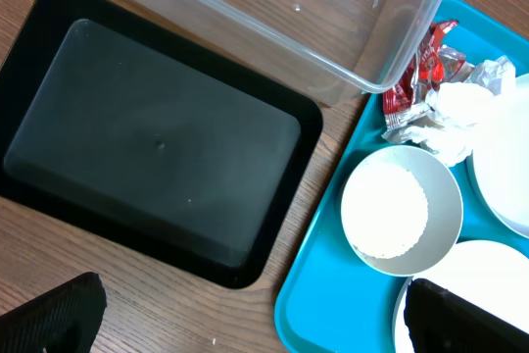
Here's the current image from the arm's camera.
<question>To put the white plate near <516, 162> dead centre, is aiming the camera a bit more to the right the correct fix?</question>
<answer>yes</answer>
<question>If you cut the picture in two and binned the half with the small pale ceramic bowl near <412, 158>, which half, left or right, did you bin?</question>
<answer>right</answer>
